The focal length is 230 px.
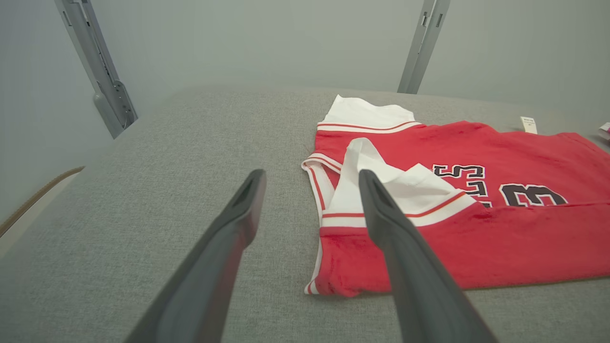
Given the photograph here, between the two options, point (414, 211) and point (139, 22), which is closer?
point (414, 211)

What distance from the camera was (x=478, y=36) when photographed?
685 millimetres

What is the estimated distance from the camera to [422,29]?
681mm

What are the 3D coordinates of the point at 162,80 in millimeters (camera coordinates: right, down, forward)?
(-488, -287, 783)

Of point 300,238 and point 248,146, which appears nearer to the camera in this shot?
point 300,238

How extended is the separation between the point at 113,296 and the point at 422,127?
0.396 metres

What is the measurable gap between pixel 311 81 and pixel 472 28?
1.669 feet

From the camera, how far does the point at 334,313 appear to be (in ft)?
0.586

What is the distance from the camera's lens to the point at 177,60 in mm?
742

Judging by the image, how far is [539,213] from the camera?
231 millimetres

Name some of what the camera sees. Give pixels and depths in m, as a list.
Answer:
- garment (477,238): 0.212 m

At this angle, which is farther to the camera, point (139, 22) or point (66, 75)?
point (139, 22)

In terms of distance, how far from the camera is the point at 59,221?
220mm

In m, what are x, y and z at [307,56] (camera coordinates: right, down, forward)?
(0.008, -0.340, 0.732)

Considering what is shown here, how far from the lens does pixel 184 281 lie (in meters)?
0.059

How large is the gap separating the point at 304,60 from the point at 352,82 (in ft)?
0.574

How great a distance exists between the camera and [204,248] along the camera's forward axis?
0.067 metres

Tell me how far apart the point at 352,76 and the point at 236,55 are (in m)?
0.381
